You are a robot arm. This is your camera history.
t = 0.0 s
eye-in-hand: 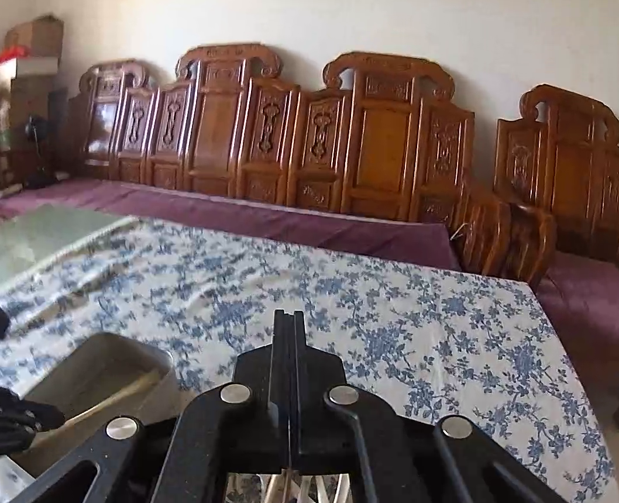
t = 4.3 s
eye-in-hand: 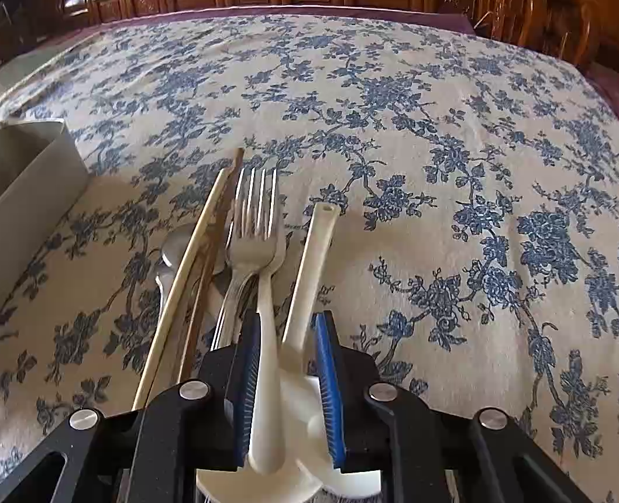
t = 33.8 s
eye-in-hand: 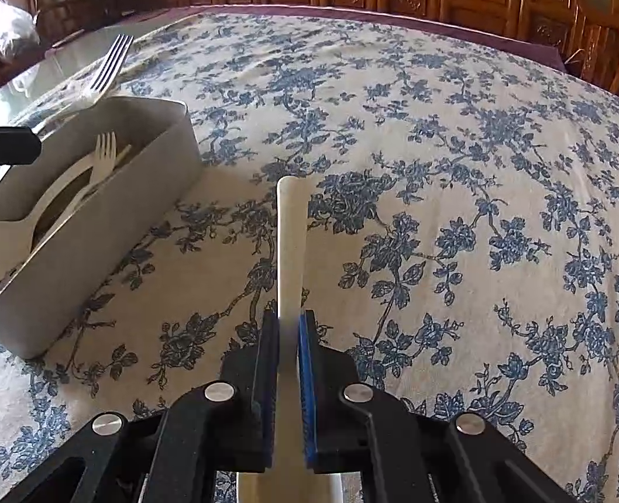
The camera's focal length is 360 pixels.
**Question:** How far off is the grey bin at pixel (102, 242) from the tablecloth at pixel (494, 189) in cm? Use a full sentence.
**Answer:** The estimated distance from the grey bin at pixel (102, 242) to the tablecloth at pixel (494, 189) is 27.5 centimeters.

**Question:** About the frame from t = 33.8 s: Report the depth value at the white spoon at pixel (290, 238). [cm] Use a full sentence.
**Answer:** The white spoon at pixel (290, 238) sits 14.8 centimeters from the camera.

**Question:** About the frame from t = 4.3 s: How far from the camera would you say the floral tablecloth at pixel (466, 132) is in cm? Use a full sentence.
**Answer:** Seen from the camera, the floral tablecloth at pixel (466, 132) lies at a depth of 28.0 centimeters.

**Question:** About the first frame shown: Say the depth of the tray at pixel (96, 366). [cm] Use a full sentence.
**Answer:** The distance from the camera to the tray at pixel (96, 366) is 37.4 centimeters.

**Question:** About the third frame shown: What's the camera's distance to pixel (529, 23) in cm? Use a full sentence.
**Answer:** Pixel (529, 23) appears at a camera distance of 81.2 centimeters.

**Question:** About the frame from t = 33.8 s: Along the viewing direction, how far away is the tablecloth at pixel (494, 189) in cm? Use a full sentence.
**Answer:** Looking through the camera, the tablecloth at pixel (494, 189) is about 24.7 centimeters away.

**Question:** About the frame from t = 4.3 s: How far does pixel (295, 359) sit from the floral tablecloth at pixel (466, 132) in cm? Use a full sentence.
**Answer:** The vector from the floral tablecloth at pixel (466, 132) to pixel (295, 359) has a length of 24.4 centimeters.

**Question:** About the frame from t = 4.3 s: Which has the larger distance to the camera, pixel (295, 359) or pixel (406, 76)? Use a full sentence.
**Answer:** Between pixel (295, 359) and pixel (406, 76), the one lying at greater depth is pixel (406, 76).

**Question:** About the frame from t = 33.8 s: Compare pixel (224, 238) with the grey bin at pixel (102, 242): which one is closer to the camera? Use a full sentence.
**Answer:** Looking at pixel (224, 238) and the grey bin at pixel (102, 242), the camera sits closer to the grey bin at pixel (102, 242).

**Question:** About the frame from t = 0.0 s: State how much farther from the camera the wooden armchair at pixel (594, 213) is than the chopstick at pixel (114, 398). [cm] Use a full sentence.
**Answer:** The difference in camera distance, the wooden armchair at pixel (594, 213) minus the chopstick at pixel (114, 398), is 79.1 centimeters.

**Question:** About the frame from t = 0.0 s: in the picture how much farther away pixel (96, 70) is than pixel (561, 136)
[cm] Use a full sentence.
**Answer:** The distance from the camera to pixel (96, 70) exceeds that to pixel (561, 136) by 41.8 centimeters.

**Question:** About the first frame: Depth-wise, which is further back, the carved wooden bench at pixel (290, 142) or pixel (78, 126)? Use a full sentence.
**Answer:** Of the carved wooden bench at pixel (290, 142) and pixel (78, 126), the more distant from the viewpoint is pixel (78, 126).

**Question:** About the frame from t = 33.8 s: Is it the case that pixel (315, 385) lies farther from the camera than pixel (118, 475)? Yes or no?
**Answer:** Yes.

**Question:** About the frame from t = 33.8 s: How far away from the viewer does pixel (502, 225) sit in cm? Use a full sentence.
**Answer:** The depth at pixel (502, 225) is 22.4 centimeters.

